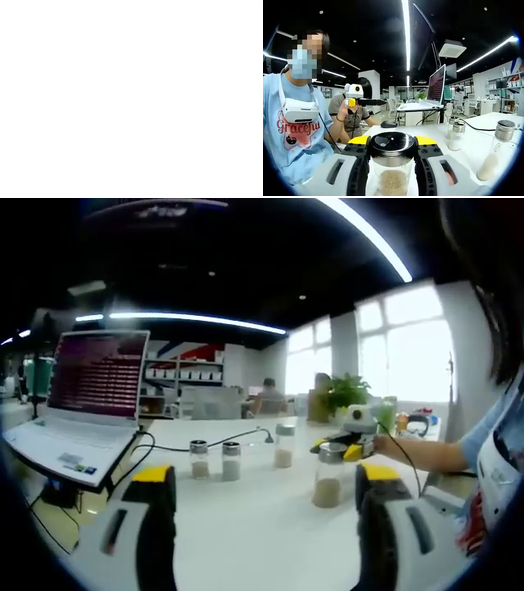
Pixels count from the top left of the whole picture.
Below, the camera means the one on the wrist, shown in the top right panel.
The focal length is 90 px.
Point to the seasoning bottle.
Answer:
[392, 182]

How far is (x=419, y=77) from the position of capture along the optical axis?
17.274 ft

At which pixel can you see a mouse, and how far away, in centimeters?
(388,124), 49.2 centimeters

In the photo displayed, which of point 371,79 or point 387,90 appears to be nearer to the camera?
point 371,79

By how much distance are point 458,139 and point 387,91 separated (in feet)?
17.609

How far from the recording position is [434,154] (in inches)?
2.20

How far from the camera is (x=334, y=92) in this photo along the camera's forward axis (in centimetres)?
463.9

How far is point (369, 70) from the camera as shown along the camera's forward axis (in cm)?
456.2

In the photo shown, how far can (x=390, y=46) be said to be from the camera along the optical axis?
2.676 meters

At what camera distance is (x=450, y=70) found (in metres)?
1.427

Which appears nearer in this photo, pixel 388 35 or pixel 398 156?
pixel 398 156

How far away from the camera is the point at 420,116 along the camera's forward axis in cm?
192.0

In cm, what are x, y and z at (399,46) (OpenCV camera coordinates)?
(24.6, -181.2, 267.4)

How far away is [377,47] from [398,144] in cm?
322.4

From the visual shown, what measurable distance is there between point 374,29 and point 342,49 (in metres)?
1.447

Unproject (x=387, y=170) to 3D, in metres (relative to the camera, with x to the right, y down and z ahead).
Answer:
(-0.006, 0.085, 0.074)

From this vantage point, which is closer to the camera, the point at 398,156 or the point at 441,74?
the point at 398,156

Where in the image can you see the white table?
[467, 153]

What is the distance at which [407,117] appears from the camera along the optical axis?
196.3 centimetres

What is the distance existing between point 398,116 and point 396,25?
2666mm
